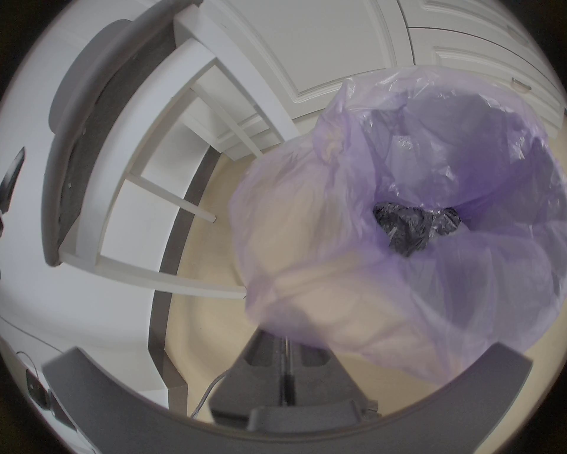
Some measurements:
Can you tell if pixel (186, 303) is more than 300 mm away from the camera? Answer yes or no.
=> Yes
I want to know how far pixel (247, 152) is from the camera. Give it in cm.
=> 67.2 cm
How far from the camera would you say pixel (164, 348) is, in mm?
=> 544 mm
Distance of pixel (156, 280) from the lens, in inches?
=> 8.4 in
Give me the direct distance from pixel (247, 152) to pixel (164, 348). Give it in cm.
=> 111.0 cm
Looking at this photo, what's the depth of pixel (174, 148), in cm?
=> 65.5 cm
